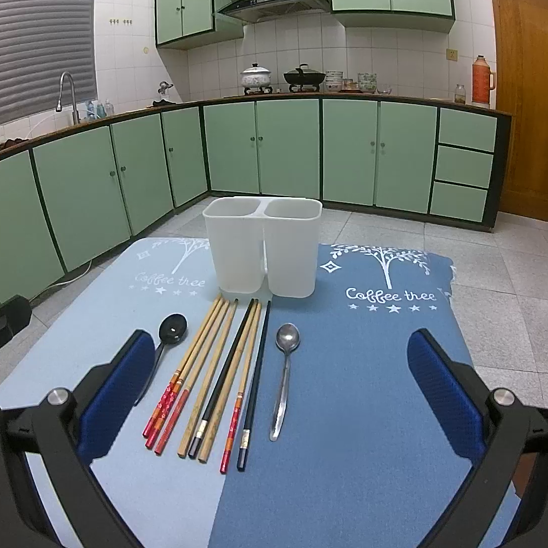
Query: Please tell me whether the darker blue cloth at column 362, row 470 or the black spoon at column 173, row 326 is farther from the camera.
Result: black spoon
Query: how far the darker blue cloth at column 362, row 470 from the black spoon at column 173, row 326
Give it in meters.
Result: 0.270
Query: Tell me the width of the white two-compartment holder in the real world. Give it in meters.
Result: 0.140
